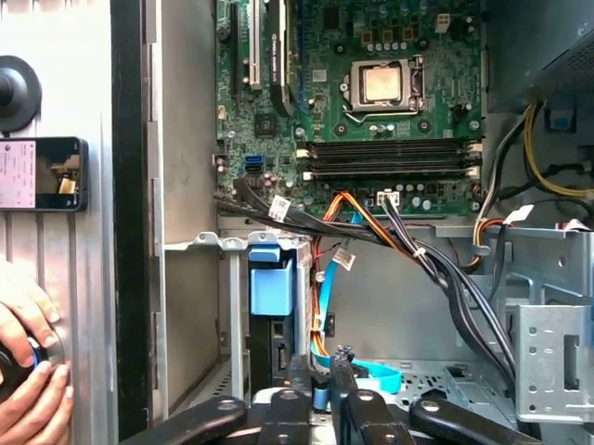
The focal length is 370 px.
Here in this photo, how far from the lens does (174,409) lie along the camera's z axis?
0.821 feet

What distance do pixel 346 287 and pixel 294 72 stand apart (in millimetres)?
203

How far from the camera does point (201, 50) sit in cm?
32.8

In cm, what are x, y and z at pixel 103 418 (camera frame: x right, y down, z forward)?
(-21.1, 21.0, 39.6)

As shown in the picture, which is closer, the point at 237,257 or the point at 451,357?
the point at 237,257

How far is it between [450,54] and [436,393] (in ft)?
0.972

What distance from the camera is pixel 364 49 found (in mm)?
336

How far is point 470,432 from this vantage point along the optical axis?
0.310ft

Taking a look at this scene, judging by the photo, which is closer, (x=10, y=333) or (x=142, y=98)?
(x=142, y=98)

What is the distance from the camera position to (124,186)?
0.200 metres

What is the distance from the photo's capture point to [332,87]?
341 millimetres

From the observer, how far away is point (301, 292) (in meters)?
0.217

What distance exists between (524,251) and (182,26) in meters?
0.305

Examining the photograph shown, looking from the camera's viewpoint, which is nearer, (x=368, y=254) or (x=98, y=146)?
(x=368, y=254)

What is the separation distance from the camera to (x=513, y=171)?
1.076 feet

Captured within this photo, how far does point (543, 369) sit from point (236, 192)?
26.3 centimetres

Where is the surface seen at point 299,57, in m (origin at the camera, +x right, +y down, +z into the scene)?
(0.002, -0.153, 0.329)

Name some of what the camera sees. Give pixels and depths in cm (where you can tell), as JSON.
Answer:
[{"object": "motherboard", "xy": [371, 92], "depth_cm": 33.2}, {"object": "light blue flat cable", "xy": [380, 376]}]
